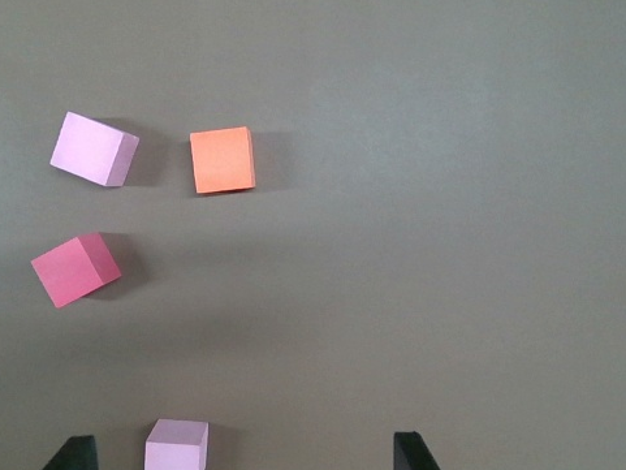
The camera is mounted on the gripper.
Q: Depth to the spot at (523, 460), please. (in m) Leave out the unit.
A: 0.625
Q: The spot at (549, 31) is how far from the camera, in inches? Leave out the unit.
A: 22.7
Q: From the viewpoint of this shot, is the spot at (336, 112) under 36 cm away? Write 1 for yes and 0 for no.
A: 0
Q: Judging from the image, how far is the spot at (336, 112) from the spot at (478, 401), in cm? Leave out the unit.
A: 38.5
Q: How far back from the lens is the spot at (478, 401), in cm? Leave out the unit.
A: 61.6
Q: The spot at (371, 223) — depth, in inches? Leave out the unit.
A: 23.3
